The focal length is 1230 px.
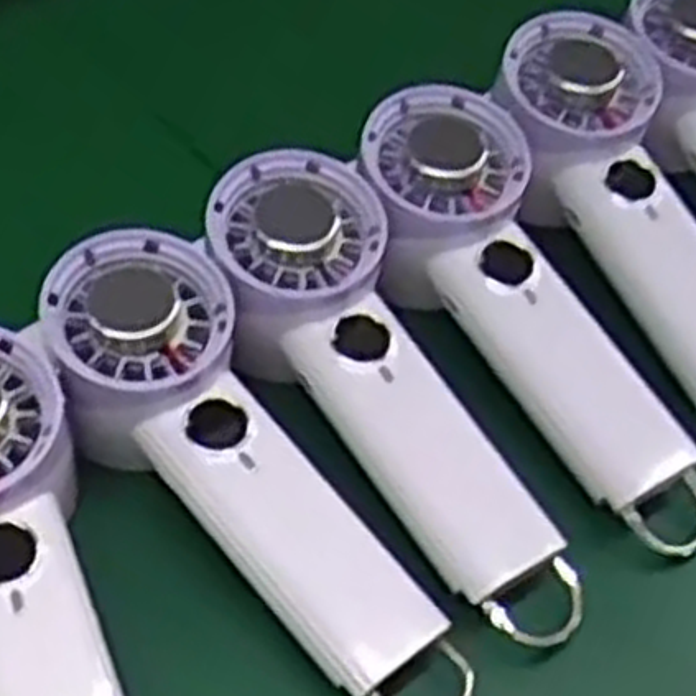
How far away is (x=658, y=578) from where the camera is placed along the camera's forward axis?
43.9cm

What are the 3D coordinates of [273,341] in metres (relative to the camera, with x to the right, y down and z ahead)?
(-0.026, -0.002, 0.445)

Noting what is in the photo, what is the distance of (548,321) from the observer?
454mm

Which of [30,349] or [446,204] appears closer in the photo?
[30,349]

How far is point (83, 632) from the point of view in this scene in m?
0.37

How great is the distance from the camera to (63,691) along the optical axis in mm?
353

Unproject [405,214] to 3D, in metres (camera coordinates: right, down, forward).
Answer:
(0.021, -0.047, 0.454)

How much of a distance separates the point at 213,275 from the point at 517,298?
11.3 centimetres

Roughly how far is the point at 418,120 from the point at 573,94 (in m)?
0.07

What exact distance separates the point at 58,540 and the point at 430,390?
138 millimetres

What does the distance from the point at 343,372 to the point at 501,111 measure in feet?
0.41

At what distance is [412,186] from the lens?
18.27 inches

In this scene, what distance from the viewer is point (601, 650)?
42.0cm

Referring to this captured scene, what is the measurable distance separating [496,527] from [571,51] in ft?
0.65

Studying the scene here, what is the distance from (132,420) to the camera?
411mm

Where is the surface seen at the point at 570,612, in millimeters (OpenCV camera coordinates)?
(75, 90, 412)

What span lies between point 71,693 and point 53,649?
15 mm

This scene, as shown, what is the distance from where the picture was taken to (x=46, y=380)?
0.39 m

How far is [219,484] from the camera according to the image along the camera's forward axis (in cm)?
39.9
